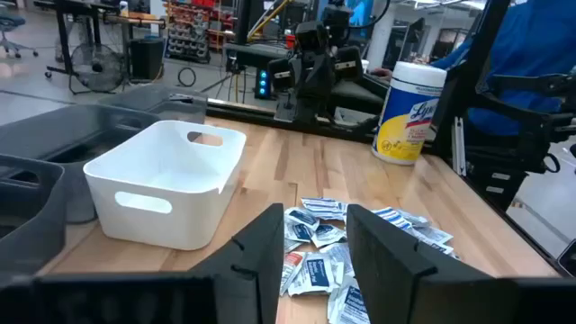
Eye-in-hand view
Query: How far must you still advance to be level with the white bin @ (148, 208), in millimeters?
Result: 169 millimeters more.
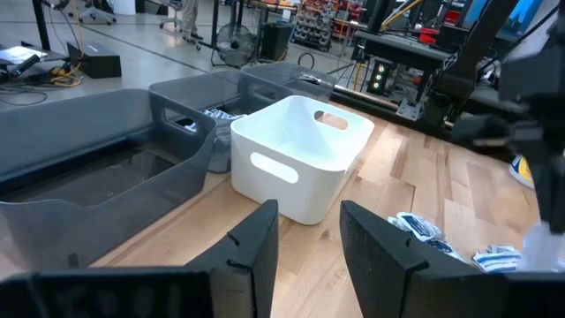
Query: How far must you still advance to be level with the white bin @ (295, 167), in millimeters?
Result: 172 millimeters more.
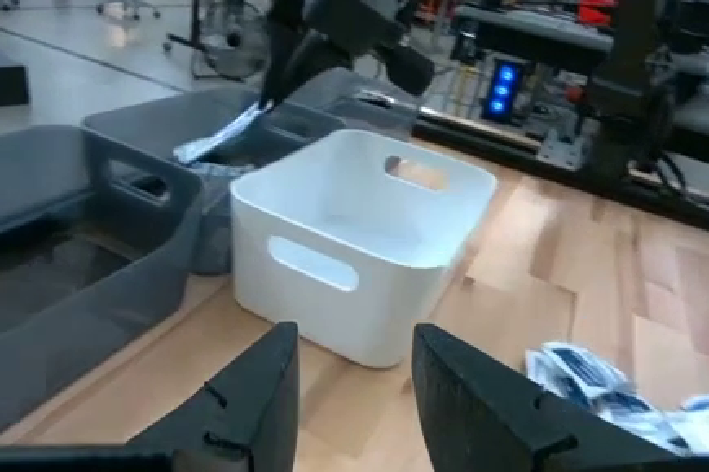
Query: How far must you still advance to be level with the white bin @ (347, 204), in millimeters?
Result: 351 millimeters more.
